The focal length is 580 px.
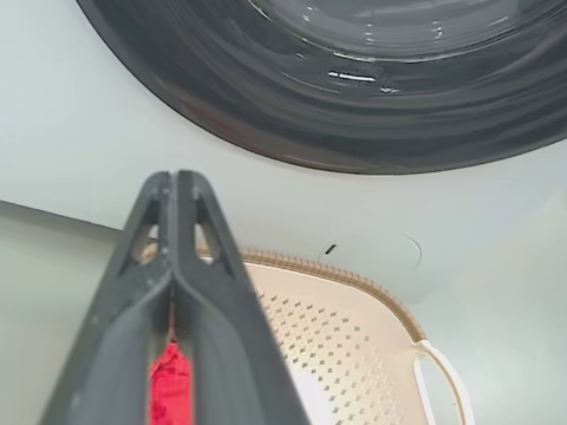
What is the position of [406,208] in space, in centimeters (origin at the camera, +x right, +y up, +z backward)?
(11.7, 0.5, -60.0)

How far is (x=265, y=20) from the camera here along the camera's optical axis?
416 mm

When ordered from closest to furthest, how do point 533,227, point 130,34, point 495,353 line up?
point 130,34 → point 495,353 → point 533,227

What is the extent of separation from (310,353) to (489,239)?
8.76 inches

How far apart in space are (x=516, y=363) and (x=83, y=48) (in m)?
0.702

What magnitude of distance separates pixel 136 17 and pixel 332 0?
0.148m

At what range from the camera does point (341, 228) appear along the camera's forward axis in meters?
0.619

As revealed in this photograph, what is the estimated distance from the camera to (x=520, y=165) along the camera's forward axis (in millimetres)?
565

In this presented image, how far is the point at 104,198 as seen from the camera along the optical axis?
564mm

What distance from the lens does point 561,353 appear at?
2.964 ft

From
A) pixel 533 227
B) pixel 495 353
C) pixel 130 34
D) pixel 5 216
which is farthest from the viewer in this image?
pixel 533 227

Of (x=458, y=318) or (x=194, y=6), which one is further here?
(x=458, y=318)

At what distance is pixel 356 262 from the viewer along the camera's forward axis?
67.0 cm

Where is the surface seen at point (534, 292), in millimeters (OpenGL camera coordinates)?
(372, -119, -965)

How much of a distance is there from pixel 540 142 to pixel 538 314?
50.5 centimetres

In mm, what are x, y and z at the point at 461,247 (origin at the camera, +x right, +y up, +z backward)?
(184, -36, -661)

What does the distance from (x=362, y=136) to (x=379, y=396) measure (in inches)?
9.78

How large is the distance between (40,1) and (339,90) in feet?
0.772

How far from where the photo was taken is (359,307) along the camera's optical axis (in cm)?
56.9

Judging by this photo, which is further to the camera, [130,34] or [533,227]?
[533,227]

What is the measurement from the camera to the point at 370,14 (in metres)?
0.447

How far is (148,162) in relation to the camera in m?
0.524

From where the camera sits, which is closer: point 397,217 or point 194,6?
point 194,6
